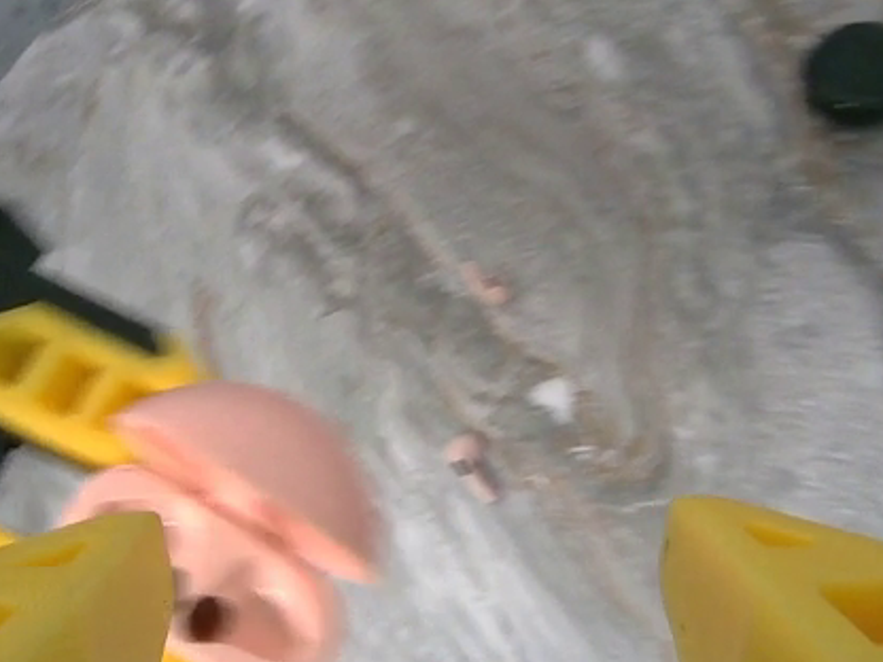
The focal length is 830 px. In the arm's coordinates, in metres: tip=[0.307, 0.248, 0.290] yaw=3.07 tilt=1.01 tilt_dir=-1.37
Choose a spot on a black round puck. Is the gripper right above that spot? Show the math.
Black round puck: at (860, 73)
Spot straight below the gripper: (692, 632)
Offset right in the picture ≈ 0.107 m
Offset up in the picture ≈ 0.213 m
Picture right, in the arm's axes = (cos(yaw), sin(yaw)) = (cos(3.07), sin(3.07)) = (-0.997, 0.072)
Picture up, in the arm's axes = (-sin(yaw), cos(yaw)) = (-0.072, -0.997)
Move = offset right × picture right + offset up × picture up = 0.107 × (-0.997, 0.072) + 0.213 × (-0.072, -0.997) = (-0.122, -0.205) m
Goal = tip + move = (0.307, 0.248) + (-0.122, -0.205) = (0.185, 0.043) m
Length of the move = √((-0.122)² + (-0.205)²) = 0.239 m
Lined up (within 0.02 m)? 0.239 ≥ 0.02, so no
